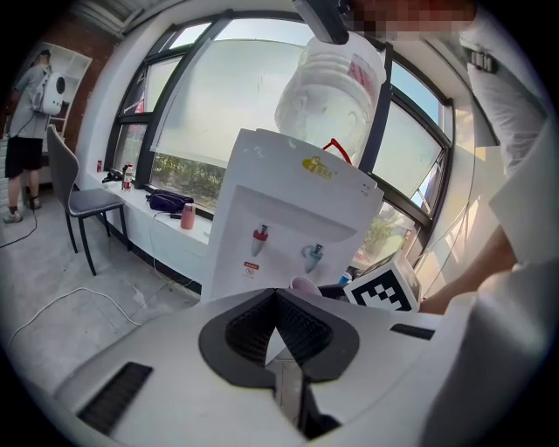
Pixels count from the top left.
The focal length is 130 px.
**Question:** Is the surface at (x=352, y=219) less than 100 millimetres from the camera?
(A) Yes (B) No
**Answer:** (B)

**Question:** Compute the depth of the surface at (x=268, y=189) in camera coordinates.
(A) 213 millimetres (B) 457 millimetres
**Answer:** (A)

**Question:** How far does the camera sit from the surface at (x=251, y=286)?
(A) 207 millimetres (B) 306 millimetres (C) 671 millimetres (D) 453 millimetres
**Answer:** (B)

